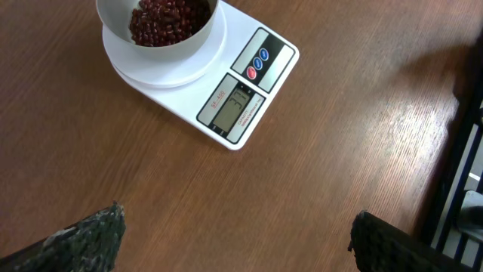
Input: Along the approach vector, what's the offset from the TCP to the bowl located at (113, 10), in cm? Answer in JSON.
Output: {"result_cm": 21.4}
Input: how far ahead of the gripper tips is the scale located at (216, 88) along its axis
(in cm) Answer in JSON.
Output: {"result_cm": 21.1}
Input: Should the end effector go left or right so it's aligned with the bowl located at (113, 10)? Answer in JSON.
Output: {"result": "left"}
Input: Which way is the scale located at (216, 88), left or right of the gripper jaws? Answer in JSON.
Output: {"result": "left"}
